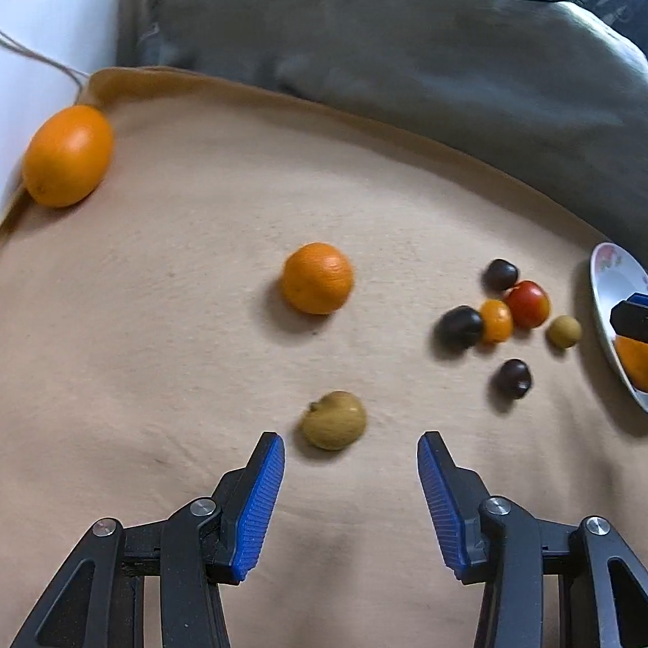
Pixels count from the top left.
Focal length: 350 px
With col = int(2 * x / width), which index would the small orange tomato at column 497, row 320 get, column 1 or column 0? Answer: column 1
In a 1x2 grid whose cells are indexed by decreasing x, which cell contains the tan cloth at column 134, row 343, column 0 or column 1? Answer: column 1
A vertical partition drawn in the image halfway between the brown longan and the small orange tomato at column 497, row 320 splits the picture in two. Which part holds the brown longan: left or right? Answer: left
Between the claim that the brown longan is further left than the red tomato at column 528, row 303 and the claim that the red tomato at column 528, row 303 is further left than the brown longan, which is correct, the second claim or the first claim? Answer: the first claim
